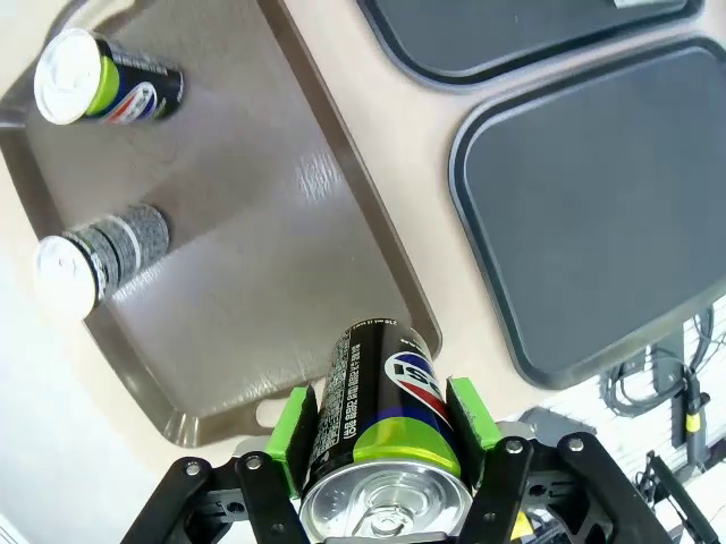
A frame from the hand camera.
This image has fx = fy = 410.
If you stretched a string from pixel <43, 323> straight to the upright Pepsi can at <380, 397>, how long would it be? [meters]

0.412 meters

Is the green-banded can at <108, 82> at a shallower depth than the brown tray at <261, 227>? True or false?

True.

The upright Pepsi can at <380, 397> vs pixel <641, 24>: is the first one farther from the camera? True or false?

False.

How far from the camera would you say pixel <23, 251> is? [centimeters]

I'd estimate 30.6 centimeters.

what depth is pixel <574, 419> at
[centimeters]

It's roughly 57.2 centimeters from the lens.

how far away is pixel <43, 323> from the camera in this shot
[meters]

It's roughly 0.337 meters from the lens.

